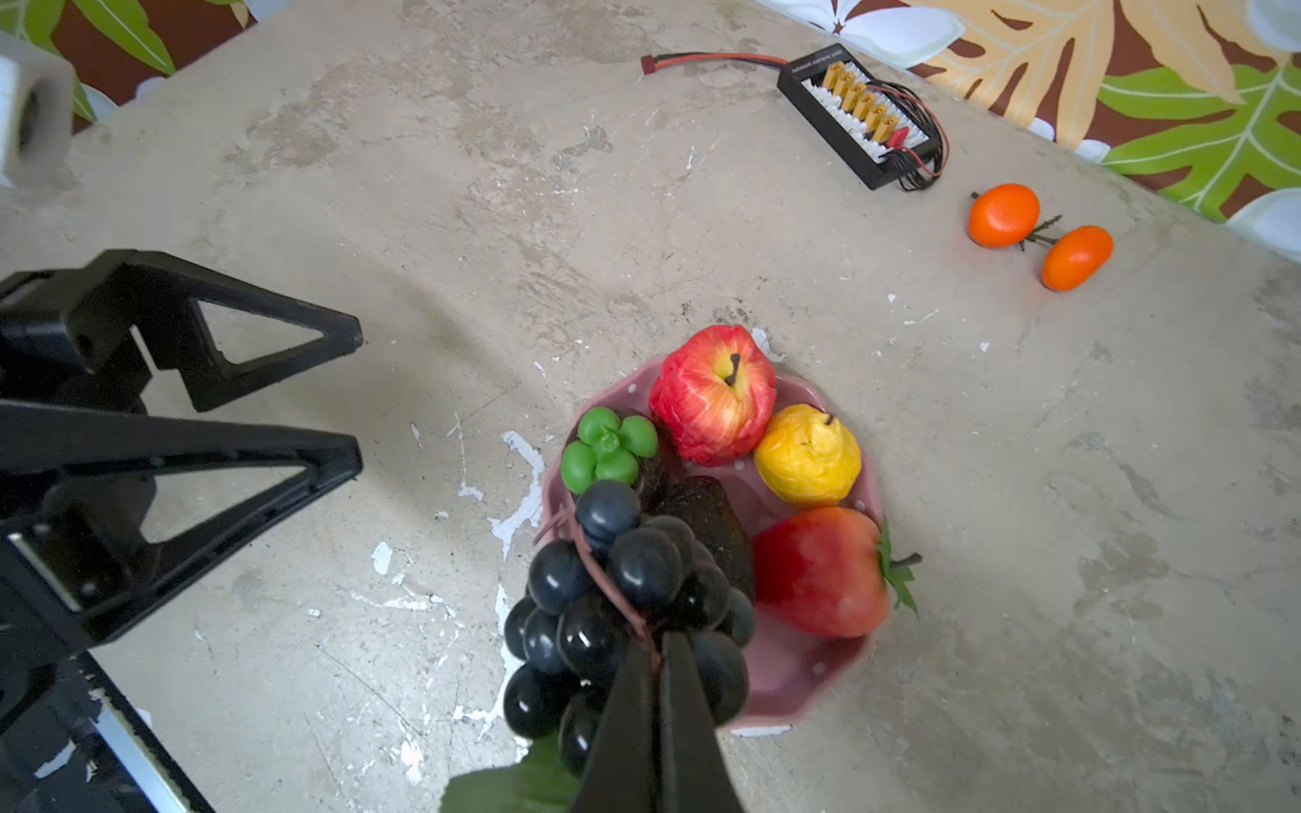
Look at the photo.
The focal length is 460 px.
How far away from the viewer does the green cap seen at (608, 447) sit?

The range from the camera to the green cap seen at (608, 447) is 22.3 cm.

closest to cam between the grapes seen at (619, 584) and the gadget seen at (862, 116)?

Weighing the grapes seen at (619, 584) against the gadget seen at (862, 116) for camera distance, the nearer is the grapes.

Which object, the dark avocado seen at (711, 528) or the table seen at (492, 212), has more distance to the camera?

As for the dark avocado seen at (711, 528) and the table seen at (492, 212), the farther away is the table.

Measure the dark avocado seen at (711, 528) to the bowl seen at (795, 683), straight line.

Between the dark avocado seen at (711, 528) and the bowl seen at (795, 683), the distance is 9.4 cm.

